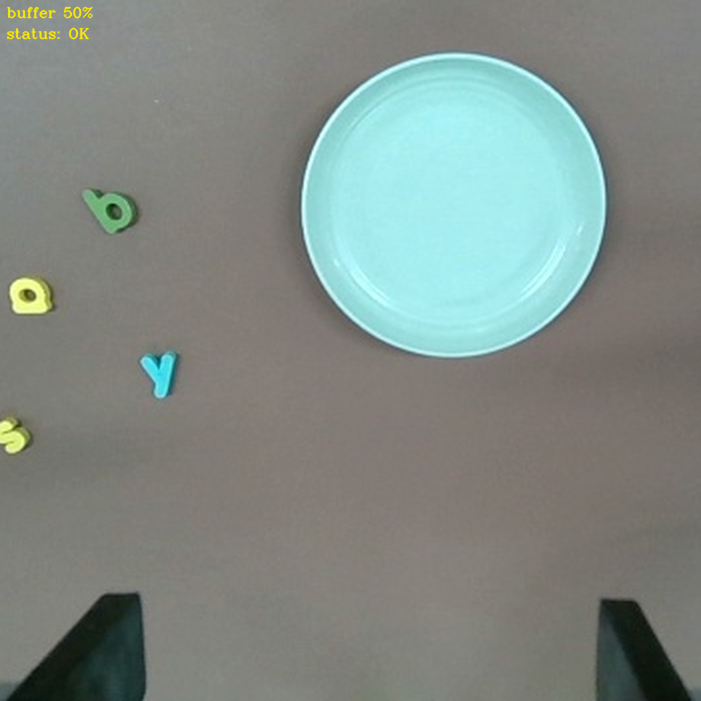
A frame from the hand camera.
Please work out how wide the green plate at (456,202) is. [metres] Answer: 0.20 metres
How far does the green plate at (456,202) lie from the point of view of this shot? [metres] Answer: 0.52 metres
